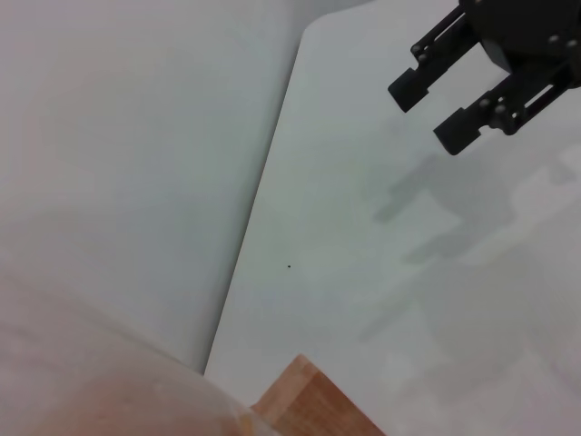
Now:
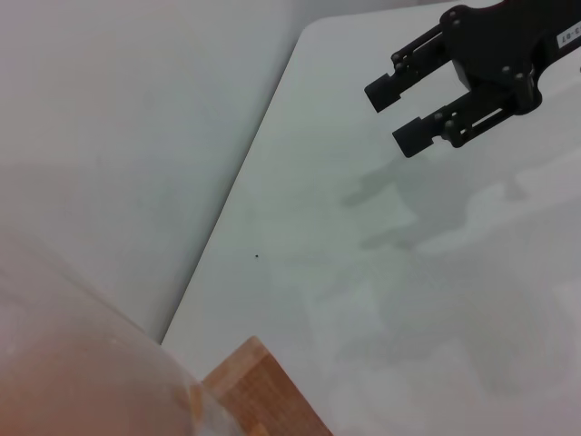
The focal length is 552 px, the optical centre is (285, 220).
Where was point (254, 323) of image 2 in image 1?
[296, 338]
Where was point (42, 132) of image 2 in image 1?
[59, 173]
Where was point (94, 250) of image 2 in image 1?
[126, 284]
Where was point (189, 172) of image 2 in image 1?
[209, 193]
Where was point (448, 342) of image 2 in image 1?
[501, 334]
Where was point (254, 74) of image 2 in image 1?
[261, 85]
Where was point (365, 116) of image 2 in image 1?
[379, 112]
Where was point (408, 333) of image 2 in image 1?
[458, 329]
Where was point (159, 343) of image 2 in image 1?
[202, 373]
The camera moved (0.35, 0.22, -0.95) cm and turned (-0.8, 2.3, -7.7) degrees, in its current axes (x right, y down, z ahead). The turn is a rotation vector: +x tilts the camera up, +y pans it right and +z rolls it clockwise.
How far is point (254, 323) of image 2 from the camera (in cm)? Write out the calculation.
Same point in image 1: (296, 338)
Lens distortion: small
Corrected for the turn = (296, 338) rotated by (0.8, -2.3, 7.7) degrees = (259, 329)
Parallax in y = 329 - 323 = 6 px, too small to triangulate
Estimated depth: about 40.1 cm
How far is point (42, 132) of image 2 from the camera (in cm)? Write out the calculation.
Same point in image 1: (59, 173)
Lens distortion: small
Corrected for the turn = (59, 173) rotated by (0.8, -2.3, 7.7) degrees = (41, 132)
Parallax in x = 41 - 42 = -1 px, too small to triangulate
Estimated depth: about 35.6 cm
